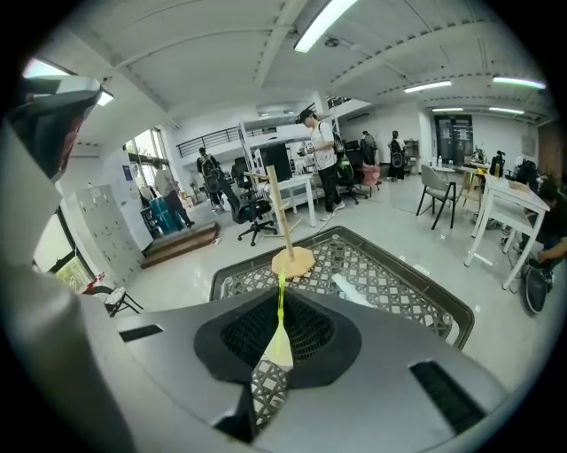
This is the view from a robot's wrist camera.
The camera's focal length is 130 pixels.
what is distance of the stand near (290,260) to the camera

Roughly 48.0 cm from the viewpoint.

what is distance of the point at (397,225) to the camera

Roughly 149.9 cm from the viewpoint.

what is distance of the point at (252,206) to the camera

Roughly 173.6 cm from the viewpoint.

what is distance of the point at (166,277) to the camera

Roughly 157.1 cm from the viewpoint.

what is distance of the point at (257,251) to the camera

Roughly 173.5 cm from the viewpoint.

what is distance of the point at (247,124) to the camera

Roughly 192.9 cm from the viewpoint.

